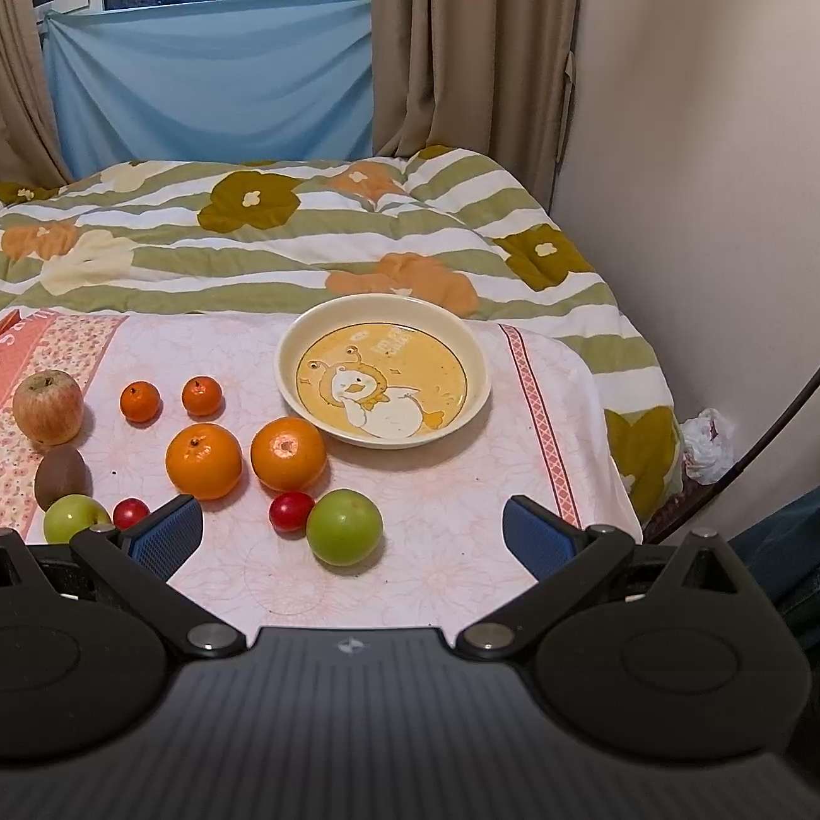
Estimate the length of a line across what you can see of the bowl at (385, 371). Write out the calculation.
Actual size ≈ 19.2 cm
Edges: (275, 371), (488, 371)
Size in pixels = 488 - 275 = 213 px
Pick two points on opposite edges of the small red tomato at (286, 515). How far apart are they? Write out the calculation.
Actual size ≈ 3.1 cm
Edges: (280, 530), (298, 492)
Size in pixels = √((298 - 280)² + (530 - 492)²) = 42 px
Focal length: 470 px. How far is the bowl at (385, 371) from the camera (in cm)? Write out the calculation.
Depth = focal length · actual size / size in pixels = 470 · 19.2 / 213 = 42.4 cm
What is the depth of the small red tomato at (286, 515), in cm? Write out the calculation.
Depth = focal length · actual size / size in pixels = 470 · 3.1 / 42 = 34.7 cm
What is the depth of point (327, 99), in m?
1.348
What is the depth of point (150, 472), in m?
0.370
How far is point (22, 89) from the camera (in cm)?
101.8
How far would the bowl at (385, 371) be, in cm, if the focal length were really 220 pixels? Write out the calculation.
Depth = focal length · actual size / size in pixels = 220 · 19.2 / 213 = 19.8 cm
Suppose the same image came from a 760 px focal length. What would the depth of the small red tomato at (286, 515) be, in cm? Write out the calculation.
Depth = focal length · actual size / size in pixels = 760 · 3.1 / 42 = 56.1 cm
